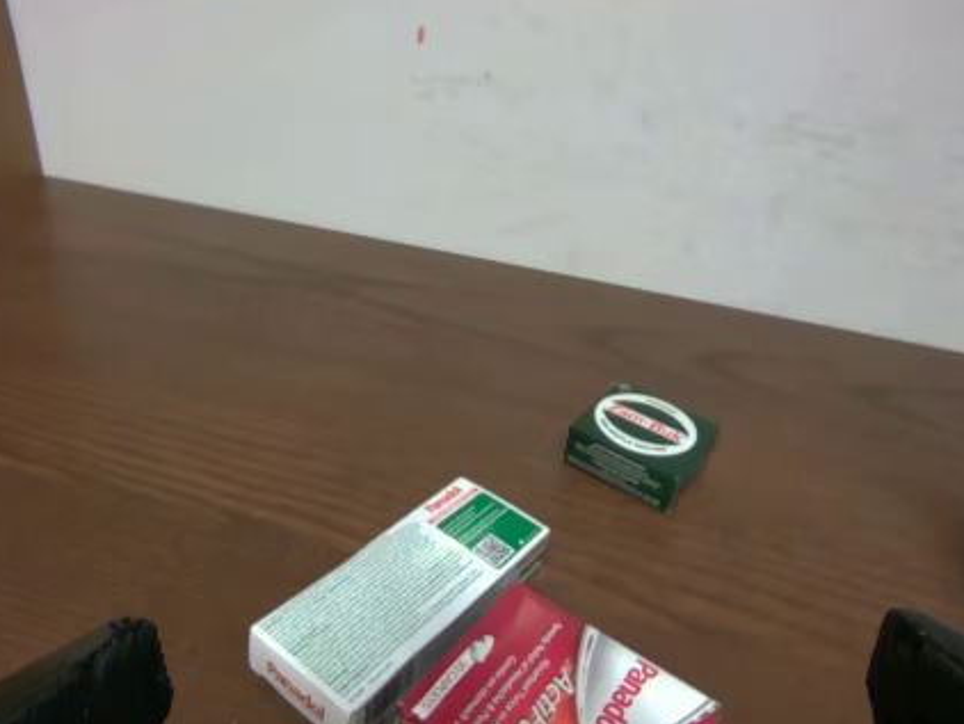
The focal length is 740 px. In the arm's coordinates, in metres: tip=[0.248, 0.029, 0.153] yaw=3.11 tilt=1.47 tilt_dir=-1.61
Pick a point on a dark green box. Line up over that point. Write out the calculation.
Dark green box: at (640, 444)
Going straight down, the gripper lands: below the image
Offset right in the image ~ 0.090 m
Offset up in the image ~ 0.248 m
Image right, in the arm's axes = (cos(yaw), sin(yaw)) = (cos(3.11), sin(3.11)) = (-1.000, 0.032)
Image up, in the arm's axes = (-sin(yaw), cos(yaw)) = (-0.032, -1.000)
Move = offset right * image right + offset up * image up = 0.090 * (-1.000, 0.032) + 0.248 * (-0.032, -1.000) = (-0.098, -0.245) m
New position = tip + move = (0.248, 0.029) + (-0.098, -0.245) = (0.150, -0.216) m
Length of the move = sqrt((-0.098)**2 + (-0.245)**2) = 0.264 m
Lined up to begin with (within 0.02 m)? 0.264 >= 0.02, so no
